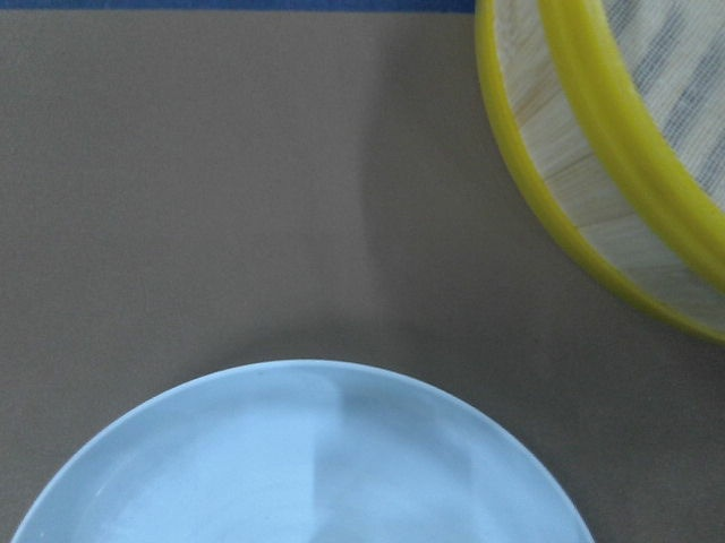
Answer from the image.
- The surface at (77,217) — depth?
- 18 cm
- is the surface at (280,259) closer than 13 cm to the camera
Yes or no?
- no
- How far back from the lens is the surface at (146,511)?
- 17 cm
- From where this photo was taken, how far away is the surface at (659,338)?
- 18 cm
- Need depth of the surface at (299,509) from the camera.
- 17 cm
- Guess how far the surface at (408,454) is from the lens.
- 17 cm
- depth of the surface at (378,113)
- 18 cm
